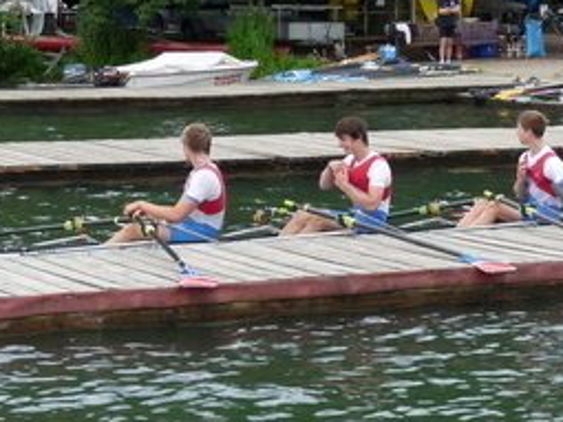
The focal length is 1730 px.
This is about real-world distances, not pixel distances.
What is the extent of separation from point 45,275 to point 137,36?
1283 inches

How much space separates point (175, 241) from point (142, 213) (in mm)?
1013

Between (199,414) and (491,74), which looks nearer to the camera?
(199,414)

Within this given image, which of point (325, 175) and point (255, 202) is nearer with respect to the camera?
point (325, 175)

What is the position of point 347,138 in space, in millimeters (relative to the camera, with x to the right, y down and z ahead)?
(567, -623, 14890)

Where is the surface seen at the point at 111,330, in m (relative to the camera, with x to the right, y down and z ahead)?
(-1.31, 0.92, 13.50)

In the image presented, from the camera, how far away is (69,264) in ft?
47.9

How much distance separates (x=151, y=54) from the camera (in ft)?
149

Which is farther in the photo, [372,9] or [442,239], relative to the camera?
[372,9]

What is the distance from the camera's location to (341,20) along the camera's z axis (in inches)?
2005

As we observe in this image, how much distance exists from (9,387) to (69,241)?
4.11 metres

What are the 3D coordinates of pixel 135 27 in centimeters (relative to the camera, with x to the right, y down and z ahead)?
(-387, -489, 4728)

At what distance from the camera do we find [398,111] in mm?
34423

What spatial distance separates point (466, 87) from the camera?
119 feet

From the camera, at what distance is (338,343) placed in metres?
13.1

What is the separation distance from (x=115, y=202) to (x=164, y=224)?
626 centimetres

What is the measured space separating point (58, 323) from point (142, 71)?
24116 mm

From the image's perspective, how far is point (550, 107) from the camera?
32964 mm

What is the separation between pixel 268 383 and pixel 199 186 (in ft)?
10.8

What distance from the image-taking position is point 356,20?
51.4 metres

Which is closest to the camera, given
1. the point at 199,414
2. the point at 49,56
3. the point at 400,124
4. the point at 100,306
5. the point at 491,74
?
the point at 199,414

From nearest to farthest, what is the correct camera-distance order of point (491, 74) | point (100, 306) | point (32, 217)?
1. point (100, 306)
2. point (32, 217)
3. point (491, 74)

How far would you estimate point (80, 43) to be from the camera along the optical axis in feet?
152
